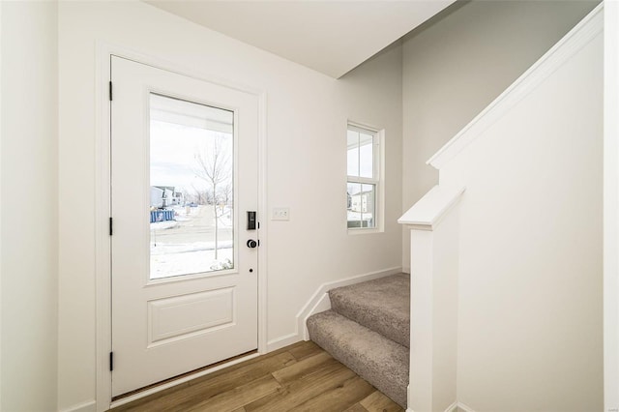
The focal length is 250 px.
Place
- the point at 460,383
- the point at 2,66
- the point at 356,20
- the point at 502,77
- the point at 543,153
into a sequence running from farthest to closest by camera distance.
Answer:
1. the point at 502,77
2. the point at 356,20
3. the point at 460,383
4. the point at 543,153
5. the point at 2,66

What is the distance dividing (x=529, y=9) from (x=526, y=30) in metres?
0.18

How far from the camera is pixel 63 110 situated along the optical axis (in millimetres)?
1367

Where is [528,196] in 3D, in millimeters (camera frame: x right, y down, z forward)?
(1080, -45, 1210)

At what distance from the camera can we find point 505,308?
1284 mm

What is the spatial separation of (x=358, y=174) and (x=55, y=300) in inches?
102

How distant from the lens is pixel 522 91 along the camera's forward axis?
1215 mm

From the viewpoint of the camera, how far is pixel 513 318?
126 cm

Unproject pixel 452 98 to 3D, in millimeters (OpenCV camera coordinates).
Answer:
(1603, -1212, 2758)

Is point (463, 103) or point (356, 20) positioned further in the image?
point (463, 103)

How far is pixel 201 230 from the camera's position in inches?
71.4

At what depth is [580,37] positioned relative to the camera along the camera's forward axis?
1055 millimetres

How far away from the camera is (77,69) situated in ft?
4.59

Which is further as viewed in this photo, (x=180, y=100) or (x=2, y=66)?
(x=180, y=100)

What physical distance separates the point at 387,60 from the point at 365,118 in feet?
2.91

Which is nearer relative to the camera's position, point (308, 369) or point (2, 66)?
point (2, 66)

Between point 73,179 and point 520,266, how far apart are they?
2.45 metres

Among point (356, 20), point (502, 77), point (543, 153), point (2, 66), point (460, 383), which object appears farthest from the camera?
point (502, 77)

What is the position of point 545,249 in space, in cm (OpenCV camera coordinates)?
(113, 21, 117)

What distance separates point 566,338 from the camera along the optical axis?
1122 mm

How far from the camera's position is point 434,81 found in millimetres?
2898

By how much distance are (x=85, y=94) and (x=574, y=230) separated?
2.61 meters

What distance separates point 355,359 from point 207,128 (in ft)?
6.60
